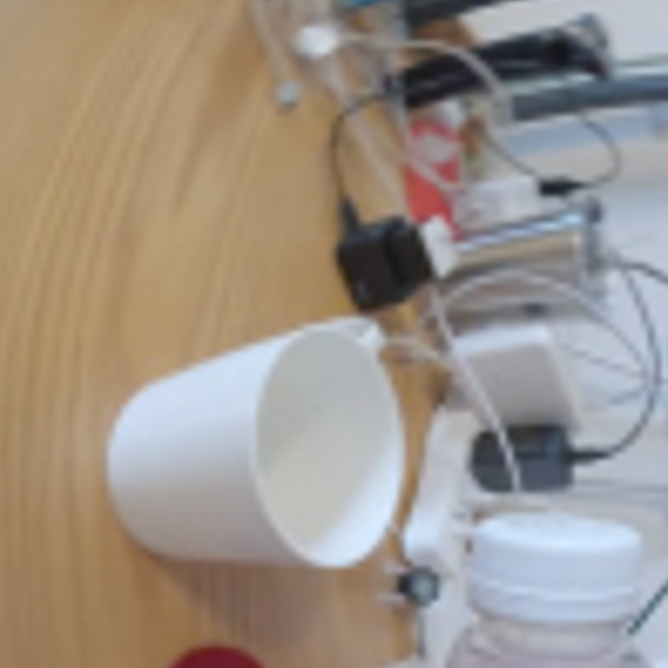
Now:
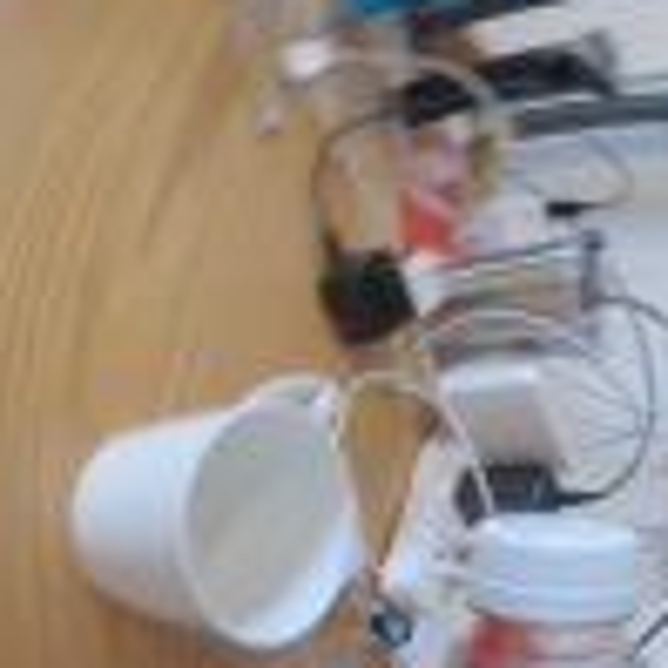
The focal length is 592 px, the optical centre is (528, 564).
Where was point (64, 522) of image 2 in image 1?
[98, 467]
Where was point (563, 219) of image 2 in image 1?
[556, 196]
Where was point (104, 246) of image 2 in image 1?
[140, 199]
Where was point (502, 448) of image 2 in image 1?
[517, 408]
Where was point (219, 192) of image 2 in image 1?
[244, 158]
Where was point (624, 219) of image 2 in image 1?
[617, 193]
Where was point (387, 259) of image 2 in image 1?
[404, 226]
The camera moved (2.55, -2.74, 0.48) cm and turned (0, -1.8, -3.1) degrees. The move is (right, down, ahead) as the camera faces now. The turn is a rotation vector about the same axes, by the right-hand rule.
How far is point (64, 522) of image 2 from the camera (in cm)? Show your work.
Same point in image 1: (98, 467)
Lens distortion: too large to triangulate
Depth ≈ 16.6 cm
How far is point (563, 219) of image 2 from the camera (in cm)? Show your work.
Same point in image 1: (556, 196)
Lens distortion: too large to triangulate
Depth ≈ 41.2 cm
